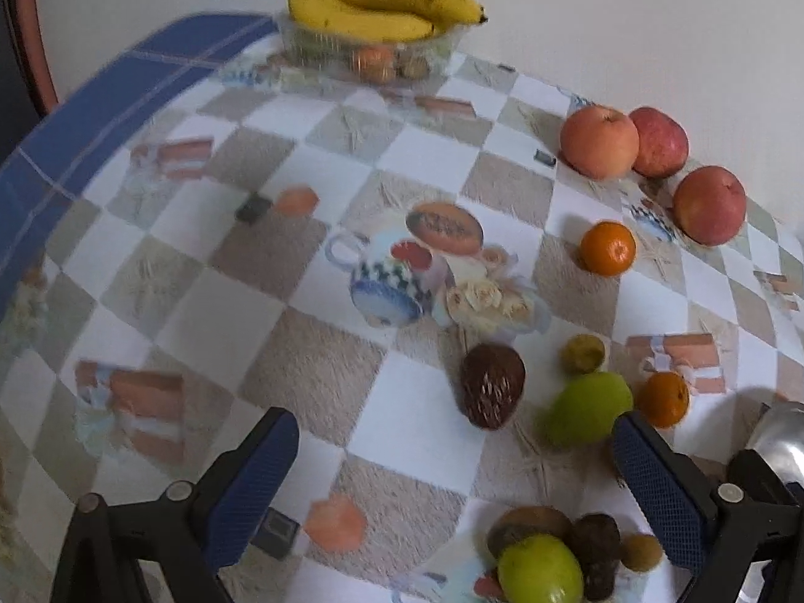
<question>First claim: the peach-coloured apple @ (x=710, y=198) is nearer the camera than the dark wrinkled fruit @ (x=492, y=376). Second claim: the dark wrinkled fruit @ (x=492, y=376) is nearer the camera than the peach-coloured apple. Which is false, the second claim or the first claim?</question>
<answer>the first claim</answer>
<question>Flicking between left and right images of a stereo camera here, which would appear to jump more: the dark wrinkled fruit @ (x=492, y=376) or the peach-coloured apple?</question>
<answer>the dark wrinkled fruit</answer>
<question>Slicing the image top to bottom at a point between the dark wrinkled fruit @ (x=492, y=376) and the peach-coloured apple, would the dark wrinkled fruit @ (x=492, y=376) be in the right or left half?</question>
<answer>left</answer>
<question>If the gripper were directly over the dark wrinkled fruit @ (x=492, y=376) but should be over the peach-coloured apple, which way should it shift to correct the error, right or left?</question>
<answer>right</answer>
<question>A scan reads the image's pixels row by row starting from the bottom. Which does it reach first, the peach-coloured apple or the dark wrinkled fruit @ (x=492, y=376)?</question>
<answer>the dark wrinkled fruit</answer>
